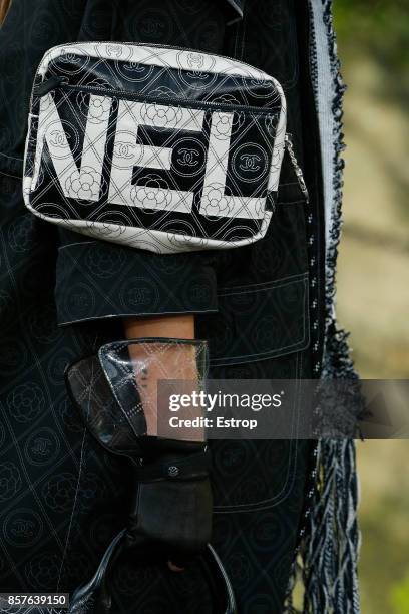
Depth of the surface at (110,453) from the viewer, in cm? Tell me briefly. That's 135 cm.
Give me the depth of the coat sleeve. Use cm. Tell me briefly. Looks like 131 cm.
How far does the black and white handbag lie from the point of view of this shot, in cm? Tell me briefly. About 129 cm.
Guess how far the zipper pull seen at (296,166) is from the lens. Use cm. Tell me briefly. 145 cm or so.
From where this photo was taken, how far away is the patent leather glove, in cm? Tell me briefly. Depth: 131 cm.
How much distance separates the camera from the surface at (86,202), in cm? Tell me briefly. The camera is 129 cm from the surface at (86,202).
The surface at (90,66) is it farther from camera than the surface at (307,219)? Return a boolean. False
